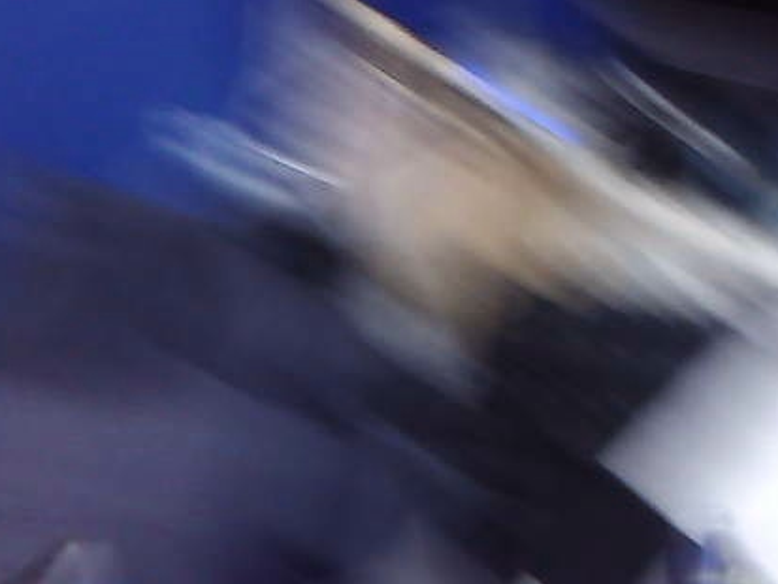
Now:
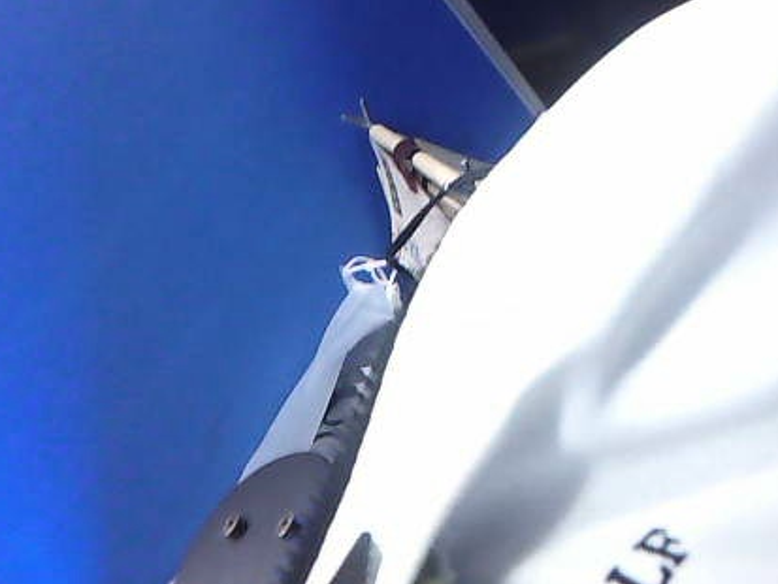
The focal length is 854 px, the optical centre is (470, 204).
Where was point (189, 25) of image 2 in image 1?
out of view
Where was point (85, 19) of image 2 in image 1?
out of view
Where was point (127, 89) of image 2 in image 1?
out of view
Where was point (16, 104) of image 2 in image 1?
out of view
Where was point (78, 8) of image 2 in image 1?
out of view
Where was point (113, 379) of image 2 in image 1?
out of view
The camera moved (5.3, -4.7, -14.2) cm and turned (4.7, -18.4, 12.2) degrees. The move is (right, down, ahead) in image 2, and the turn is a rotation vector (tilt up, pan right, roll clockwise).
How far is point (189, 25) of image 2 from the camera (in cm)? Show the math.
Match in image 1: out of view, so can't triangulate
Depth ≈ 61.4 cm
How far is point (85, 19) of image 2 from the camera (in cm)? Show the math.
Match in image 1: out of view, so can't triangulate
Depth ≈ 57.4 cm
